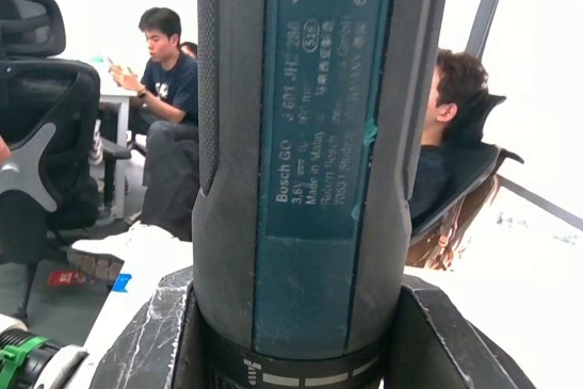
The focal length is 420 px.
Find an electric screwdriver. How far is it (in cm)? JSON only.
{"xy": [316, 65], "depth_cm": 5.5}
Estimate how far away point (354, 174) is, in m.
0.059
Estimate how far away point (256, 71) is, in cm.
5.7
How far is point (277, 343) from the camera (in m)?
0.067
